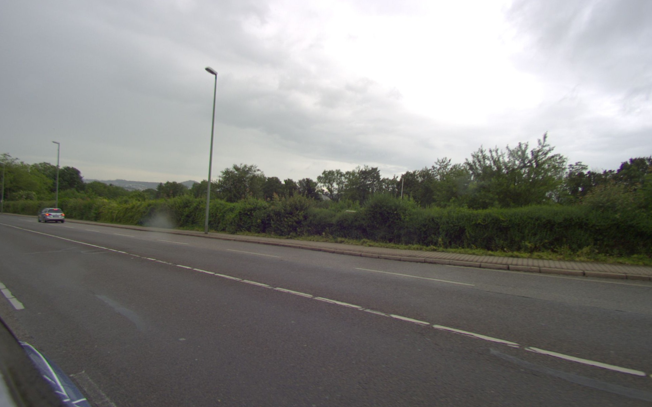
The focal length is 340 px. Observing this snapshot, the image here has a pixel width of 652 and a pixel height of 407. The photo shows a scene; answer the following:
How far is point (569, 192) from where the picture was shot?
16.2 m

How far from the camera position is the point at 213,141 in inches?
850

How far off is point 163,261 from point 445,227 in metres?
10.2

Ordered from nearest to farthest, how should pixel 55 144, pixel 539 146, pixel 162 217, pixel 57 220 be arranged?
pixel 539 146
pixel 162 217
pixel 57 220
pixel 55 144

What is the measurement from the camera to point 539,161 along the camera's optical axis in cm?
1633

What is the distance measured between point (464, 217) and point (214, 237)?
1402 centimetres

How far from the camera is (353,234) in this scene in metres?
16.3

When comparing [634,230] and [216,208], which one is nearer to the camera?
[634,230]

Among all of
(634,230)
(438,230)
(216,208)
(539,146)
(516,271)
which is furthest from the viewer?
(216,208)

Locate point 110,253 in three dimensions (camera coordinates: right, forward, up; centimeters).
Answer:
(-742, 1159, -166)

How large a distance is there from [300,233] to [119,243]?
28.4 ft

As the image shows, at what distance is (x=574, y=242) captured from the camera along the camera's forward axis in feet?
38.1

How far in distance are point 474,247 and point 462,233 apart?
2.31ft

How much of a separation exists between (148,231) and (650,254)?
28317mm

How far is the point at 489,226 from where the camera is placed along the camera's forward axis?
42.5ft

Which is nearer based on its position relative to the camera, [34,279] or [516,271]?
[34,279]

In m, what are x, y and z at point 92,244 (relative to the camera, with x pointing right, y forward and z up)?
(-10.05, 14.47, -1.72)

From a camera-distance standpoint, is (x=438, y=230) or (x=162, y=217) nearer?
(x=438, y=230)

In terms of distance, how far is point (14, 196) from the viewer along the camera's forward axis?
7784 centimetres

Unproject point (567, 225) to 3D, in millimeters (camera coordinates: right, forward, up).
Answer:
(8220, 11698, -716)

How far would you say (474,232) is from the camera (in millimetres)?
13188

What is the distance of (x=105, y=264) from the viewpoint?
9.15 metres

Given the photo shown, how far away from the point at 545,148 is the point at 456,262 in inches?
354
